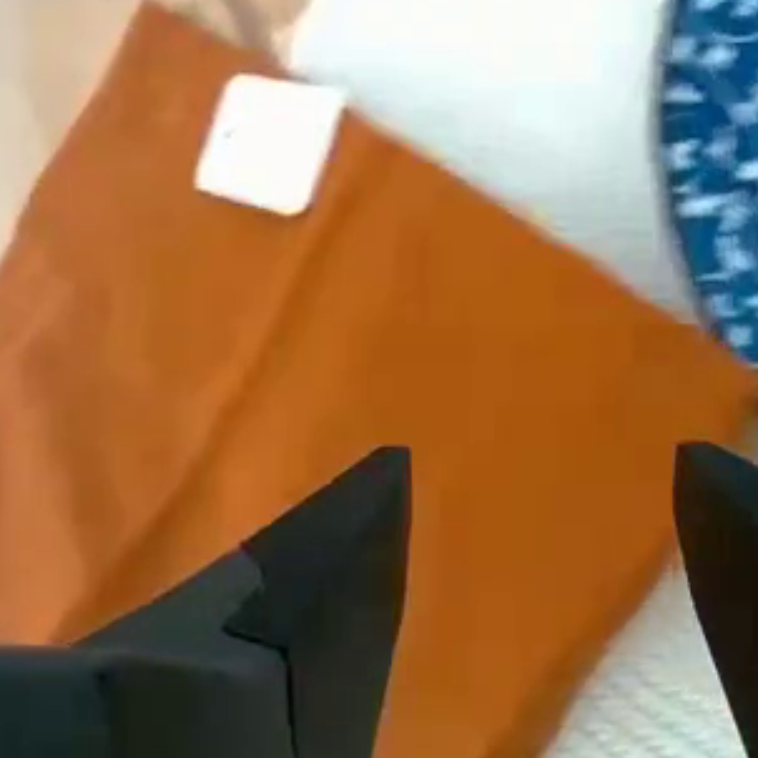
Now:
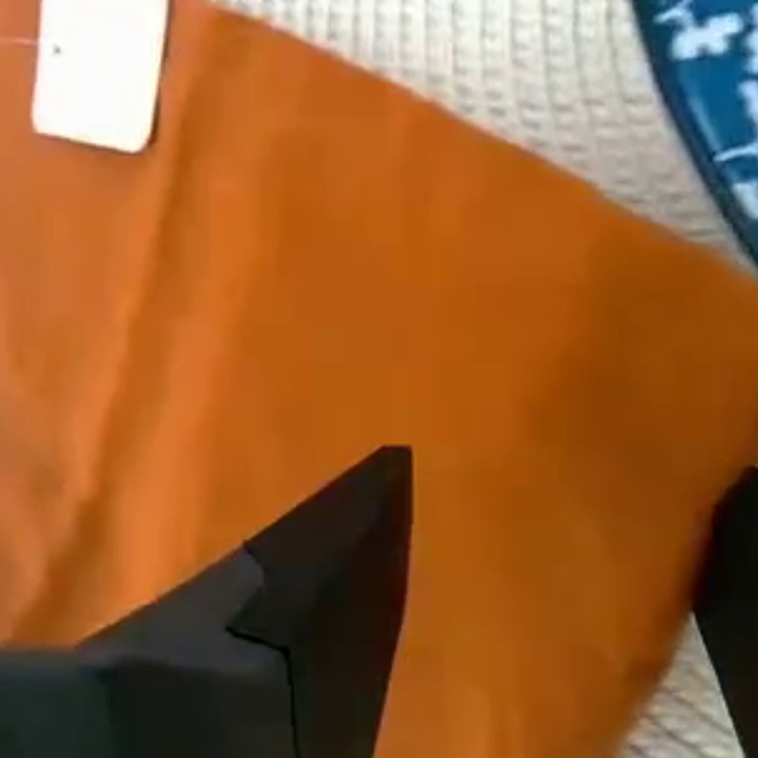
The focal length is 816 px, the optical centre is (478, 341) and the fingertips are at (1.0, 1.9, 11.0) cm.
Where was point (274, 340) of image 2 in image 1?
[377, 360]
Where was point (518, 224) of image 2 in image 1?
[572, 300]
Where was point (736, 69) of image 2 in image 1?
[716, 228]
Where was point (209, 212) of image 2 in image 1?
[339, 271]
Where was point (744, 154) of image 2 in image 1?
[713, 278]
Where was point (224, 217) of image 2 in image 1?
[351, 271]
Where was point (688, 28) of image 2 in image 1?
[692, 199]
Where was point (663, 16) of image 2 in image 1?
[678, 189]
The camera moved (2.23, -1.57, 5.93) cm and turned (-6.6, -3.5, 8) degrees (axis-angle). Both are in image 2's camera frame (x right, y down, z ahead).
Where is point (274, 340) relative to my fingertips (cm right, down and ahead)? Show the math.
Match in image 1: (377, 360)
Lens distortion: small
Without the rotation = (377, 360) rotated by (6.6, 3.5, -8) degrees = (424, 277)
Shift in x = 424 - 274 = 150 px
Pixels from centre = 424 - 478 = -54 px
Depth = (focal length · move right - pixels from centre · move ahead) / shift = (816 · 2.23 - (-54) · 5.93) / 150 = (1819.68 - (-320.22)) / 150 = 2139.9 / 150 = 14.3 cm
Right of the camera = (x - centre x) · depth / focal length = (274 - 478) · 14.3 / 816 = -3.6 cm
Down from the camera = (y - centre y) · depth / focal length = (340 - 341) · 14.3 / 816 = 0.0 cm
From the fingertips = (right, down, depth) - fingertips = (-3.6, 0.0, 14.3) - (1.0, 1.9, 11.0) = (-4.6, -1.9, 3.3) cm
Between the fingers? no
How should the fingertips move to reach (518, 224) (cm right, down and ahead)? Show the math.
Match in image 1: (572, 300)
Lens distortion: small
Without the rotation = (572, 300) rotated by (6.6, 3.5, -8) degrees = (611, 188)
Shift in x = 611 - 518 = 93 px
Pixels from centre = 611 - 478 = 133 px
Depth = (focal length · move right - pixels from centre · move ahead) / shift = (816 · 2.23 - 133 · 5.93) / 93 = (1819.68 - 788.69) / 93 = 1030.99 / 93 = 11.1 cm
Right of the camera = (x - centre x) · depth / focal length = (518 - 478) · 11.1 / 816 = 0.5 cm
Down from the camera = (y - centre y) · depth / focal length = (224 - 341) · 11.1 / 816 = -1.6 cm
From the fingertips = (right, down, depth) - fingertips = (0.5, -1.6, 11.1) - (1.0, 1.9, 11.0) = (-0.5, -3.5, 0.1) cm
Between the fingers? no
